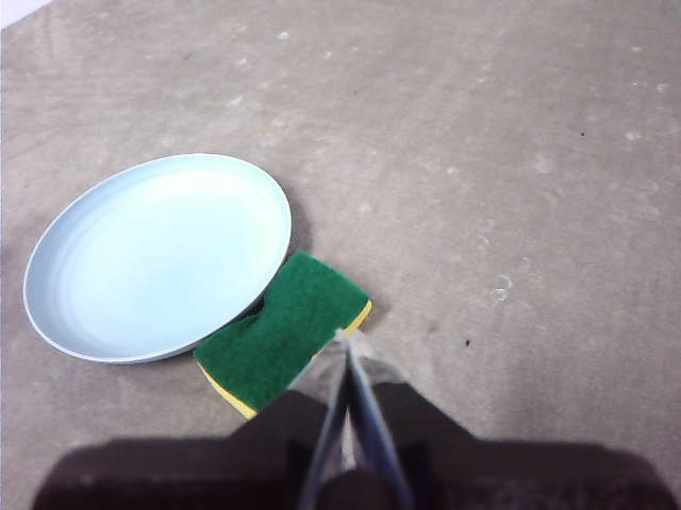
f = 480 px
For the cloth seen at [282, 333] versus the plate seen at [160, 255], the deeper object is the plate.
Point [551, 100] lies at roughly 460 mm from the camera.
Point [288, 103] has a depth from the camera of 505 mm.
By my estimate, point [202, 218] is 402 mm from the camera.
The z-distance from the camera to point [187, 84] is 548 mm.
The direct distance between point [202, 218] and the cloth seen at [282, 333] works out to 157 mm.
Point [47, 193] sits 449 mm from the camera.
